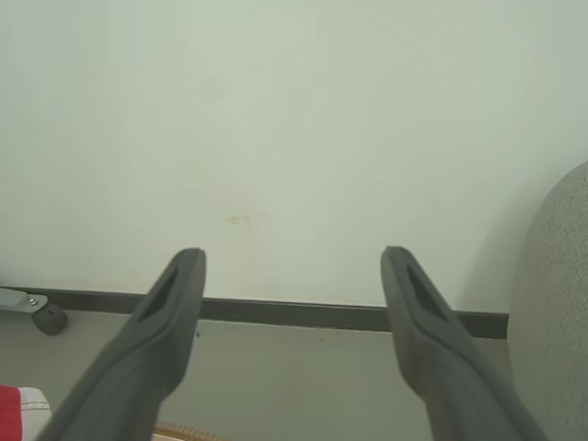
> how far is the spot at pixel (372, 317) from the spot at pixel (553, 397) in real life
Roughly 15.0 inches.
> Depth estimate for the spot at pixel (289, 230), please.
Roughly 25.3 inches.
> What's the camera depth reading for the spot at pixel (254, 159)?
Roughly 23.4 inches.
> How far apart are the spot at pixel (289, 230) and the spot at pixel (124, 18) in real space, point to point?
Roughly 13.0 inches.
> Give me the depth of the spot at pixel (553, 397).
Roughly 11.9 inches.
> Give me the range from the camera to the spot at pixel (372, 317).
Roughly 26.7 inches.
